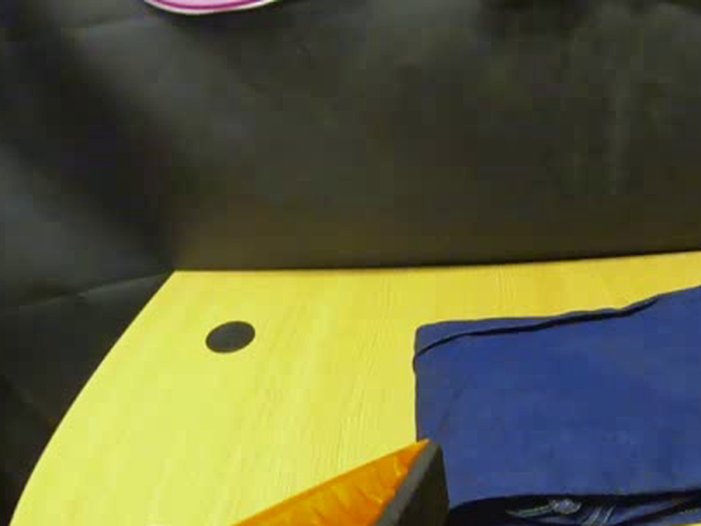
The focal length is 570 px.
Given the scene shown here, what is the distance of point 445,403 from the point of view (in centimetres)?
40.9

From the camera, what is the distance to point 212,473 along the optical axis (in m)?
0.420

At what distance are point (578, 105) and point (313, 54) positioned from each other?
267 mm

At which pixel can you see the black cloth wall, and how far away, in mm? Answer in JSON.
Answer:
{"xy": [519, 122], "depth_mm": 505}

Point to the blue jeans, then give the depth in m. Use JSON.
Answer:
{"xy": [623, 403], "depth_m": 0.342}

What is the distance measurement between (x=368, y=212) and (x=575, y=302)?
0.802 feet

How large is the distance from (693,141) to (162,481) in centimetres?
61.8

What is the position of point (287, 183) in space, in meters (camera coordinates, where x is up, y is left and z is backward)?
(0.095, 0.072, -0.605)

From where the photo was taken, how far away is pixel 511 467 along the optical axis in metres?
0.321

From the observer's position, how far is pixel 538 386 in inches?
15.16

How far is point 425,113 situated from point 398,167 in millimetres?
71

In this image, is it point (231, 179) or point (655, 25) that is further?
point (231, 179)

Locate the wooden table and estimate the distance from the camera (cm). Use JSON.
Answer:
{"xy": [294, 400], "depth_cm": 48.4}

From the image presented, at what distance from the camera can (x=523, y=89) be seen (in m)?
0.483

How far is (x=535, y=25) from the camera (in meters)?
0.438

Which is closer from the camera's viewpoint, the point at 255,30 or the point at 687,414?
the point at 687,414

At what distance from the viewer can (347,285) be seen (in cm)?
63.7

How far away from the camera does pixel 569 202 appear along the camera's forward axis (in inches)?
21.31

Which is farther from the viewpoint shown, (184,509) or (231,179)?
(231,179)

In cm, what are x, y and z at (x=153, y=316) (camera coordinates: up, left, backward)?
(-7.4, 24.7, -64.9)
